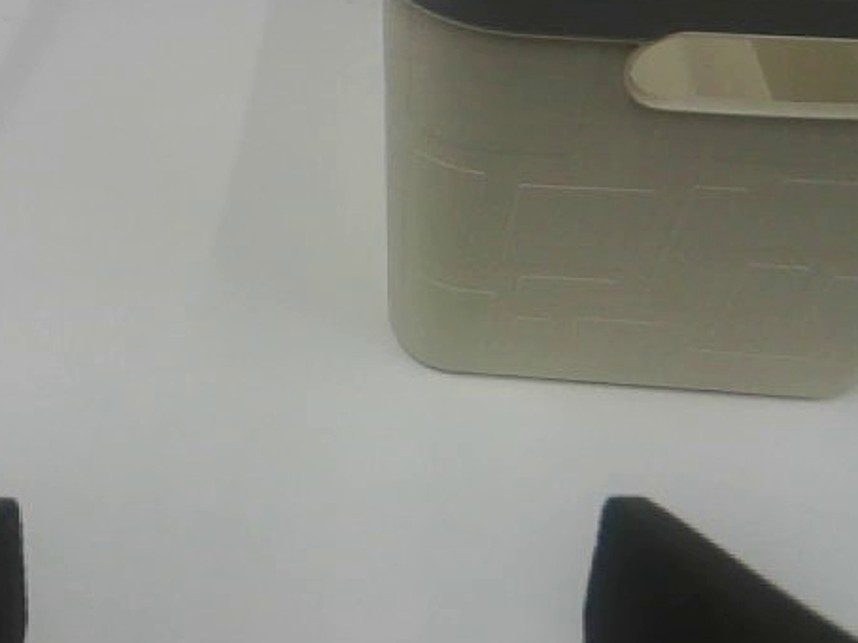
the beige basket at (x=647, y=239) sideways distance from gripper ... right 12.6 cm
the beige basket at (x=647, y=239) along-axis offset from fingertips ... 22.2 cm
